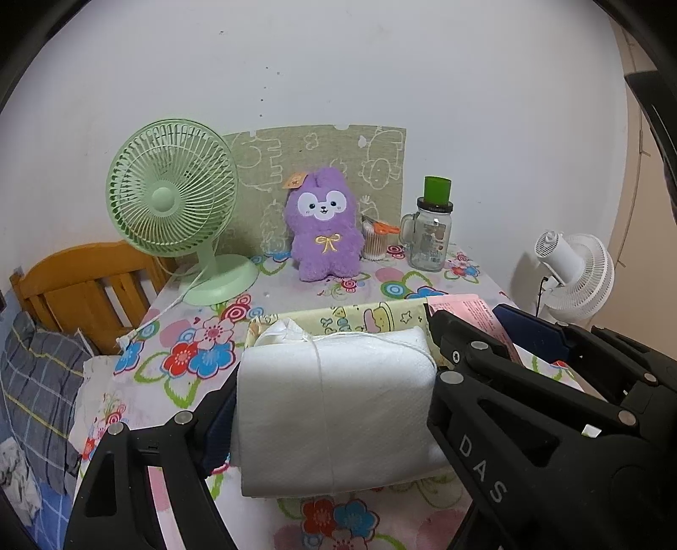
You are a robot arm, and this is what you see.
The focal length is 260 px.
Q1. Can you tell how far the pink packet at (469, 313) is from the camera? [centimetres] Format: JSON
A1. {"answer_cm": 14.0}

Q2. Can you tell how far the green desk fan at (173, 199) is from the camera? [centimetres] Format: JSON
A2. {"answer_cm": 28.0}

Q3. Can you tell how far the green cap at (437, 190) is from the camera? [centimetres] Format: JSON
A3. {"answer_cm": 42.8}

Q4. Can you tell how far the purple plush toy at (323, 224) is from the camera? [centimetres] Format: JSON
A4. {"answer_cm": 45.3}

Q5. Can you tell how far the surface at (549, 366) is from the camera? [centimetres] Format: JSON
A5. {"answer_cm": 29.0}

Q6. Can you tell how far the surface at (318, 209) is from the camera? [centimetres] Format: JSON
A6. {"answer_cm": 45.6}

